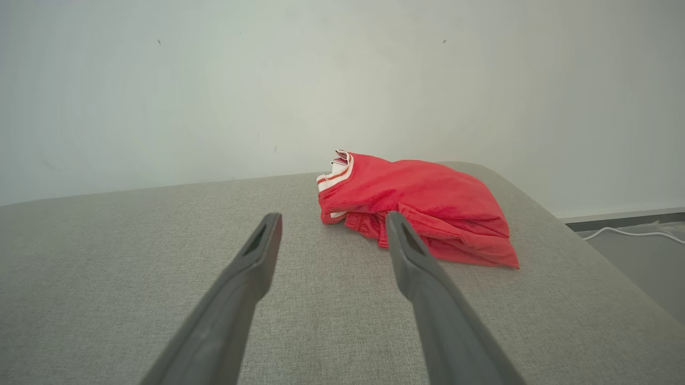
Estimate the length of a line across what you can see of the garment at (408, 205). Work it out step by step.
Physical span: about 20.2 cm
Opposite edges: (317, 187), (507, 225)
Span in the image = sqrt((507 - 317)^2 + (225 - 187)^2) = 194 px
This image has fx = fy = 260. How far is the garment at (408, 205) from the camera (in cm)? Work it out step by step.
Distance from the camera = focal length * physical span / span in the image = 260 * 20.2 / 194 = 27.1 cm
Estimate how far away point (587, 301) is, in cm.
23.2
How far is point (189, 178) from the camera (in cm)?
62.7
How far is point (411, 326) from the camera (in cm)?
21.4
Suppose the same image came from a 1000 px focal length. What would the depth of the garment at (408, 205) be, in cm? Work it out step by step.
Distance from the camera = focal length * physical span / span in the image = 1000 * 20.2 / 194 = 104.1 cm
